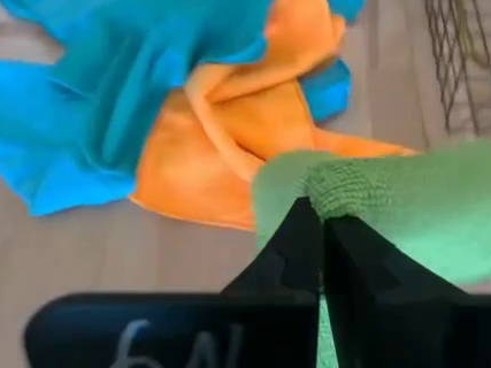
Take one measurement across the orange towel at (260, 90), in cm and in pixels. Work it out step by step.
Physical size: about 21.8 cm
Opposite edges: (142, 153), (337, 51)
Size in pixels = sqrt((337 - 142)^2 + (153 - 51)^2) = 220 px
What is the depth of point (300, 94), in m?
0.35
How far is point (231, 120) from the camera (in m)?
0.33
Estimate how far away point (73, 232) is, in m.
0.33
